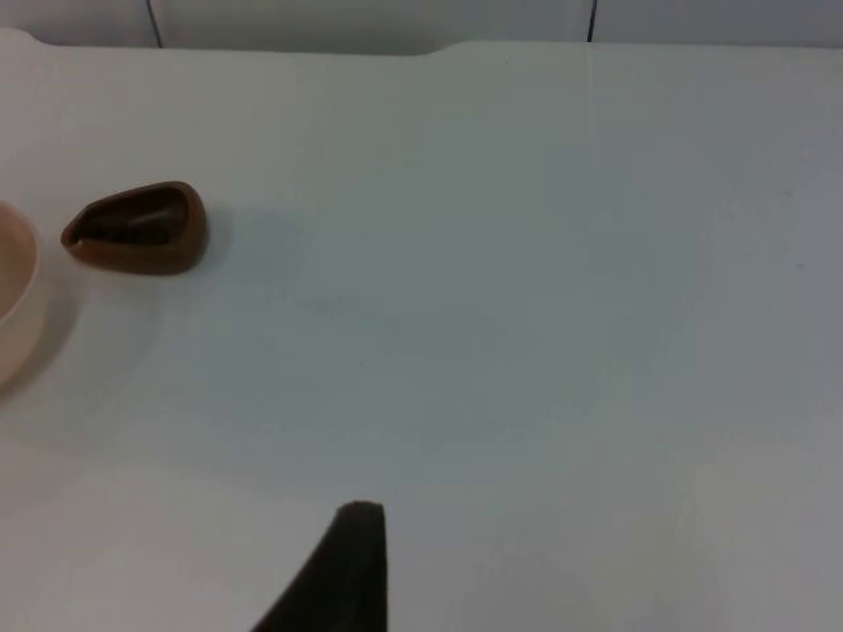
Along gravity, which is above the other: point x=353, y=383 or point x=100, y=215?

point x=100, y=215

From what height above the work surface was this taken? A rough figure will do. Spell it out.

thirty-nine centimetres

